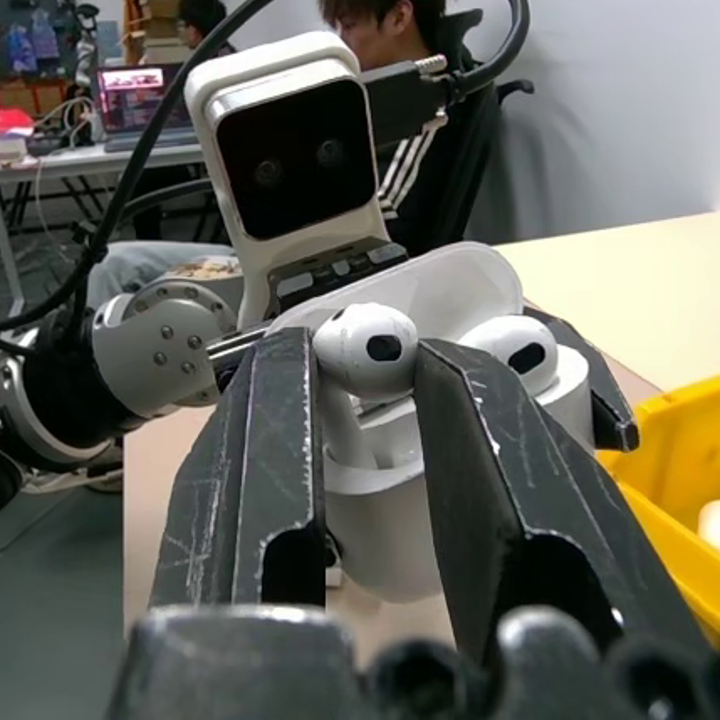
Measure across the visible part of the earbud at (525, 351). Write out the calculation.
Real size ≈ 1.5 cm
Endpoints: (484, 322), (554, 371)
Size in the image = √((554 - 484)² + (371 - 322)²) = 85 px
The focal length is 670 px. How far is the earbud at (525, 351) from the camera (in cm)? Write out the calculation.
Distance = focal length · real size / size in the image = 670 · 1.5 / 85 = 11.8 cm
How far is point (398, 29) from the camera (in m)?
1.184
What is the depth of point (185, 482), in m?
0.065
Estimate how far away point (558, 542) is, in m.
0.060
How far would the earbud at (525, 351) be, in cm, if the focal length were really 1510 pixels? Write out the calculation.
Distance = focal length · real size / size in the image = 1510 · 1.5 / 85 = 26.6 cm
